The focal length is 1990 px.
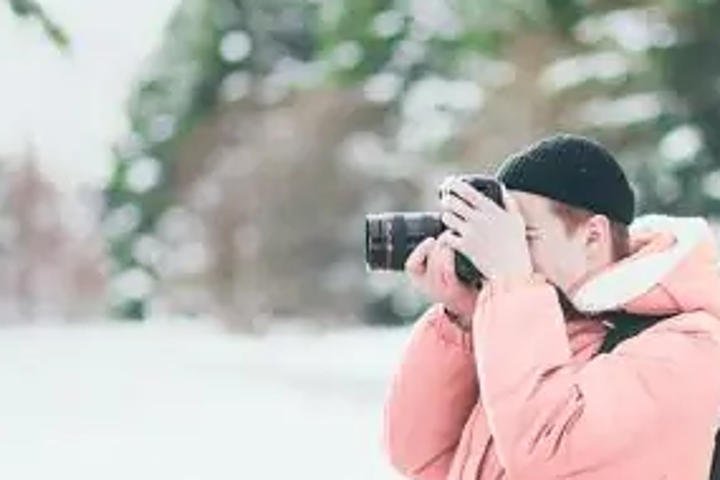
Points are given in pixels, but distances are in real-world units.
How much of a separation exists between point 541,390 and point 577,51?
40.0 meters

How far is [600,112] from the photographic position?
37366mm

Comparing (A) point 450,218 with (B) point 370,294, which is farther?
(B) point 370,294

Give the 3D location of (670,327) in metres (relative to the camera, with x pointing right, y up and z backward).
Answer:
(0.41, -0.11, -2.58)

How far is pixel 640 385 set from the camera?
251 centimetres

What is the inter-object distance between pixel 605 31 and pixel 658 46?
1.80 meters

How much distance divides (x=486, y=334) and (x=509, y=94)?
38811 millimetres

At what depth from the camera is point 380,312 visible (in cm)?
5502

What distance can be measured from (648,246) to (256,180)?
52791mm

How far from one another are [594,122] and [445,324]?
3476 centimetres

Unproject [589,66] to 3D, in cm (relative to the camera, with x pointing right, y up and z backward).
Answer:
(438, 330, -3771)

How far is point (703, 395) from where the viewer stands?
254 cm

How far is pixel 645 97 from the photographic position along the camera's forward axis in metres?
36.3

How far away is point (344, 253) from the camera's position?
2136 inches

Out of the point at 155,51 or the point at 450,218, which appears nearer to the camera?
the point at 450,218

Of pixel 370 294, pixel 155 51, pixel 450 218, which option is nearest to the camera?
pixel 450 218

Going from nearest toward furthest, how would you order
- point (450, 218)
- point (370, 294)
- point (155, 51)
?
point (450, 218) < point (370, 294) < point (155, 51)

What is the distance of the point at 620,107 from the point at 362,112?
19.4 meters

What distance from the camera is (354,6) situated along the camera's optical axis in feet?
198

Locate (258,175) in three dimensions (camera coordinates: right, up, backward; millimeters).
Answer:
(-2771, 1774, -55276)

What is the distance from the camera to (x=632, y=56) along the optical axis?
36.2 meters

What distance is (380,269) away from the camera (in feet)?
9.64

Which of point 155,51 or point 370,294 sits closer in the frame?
point 370,294
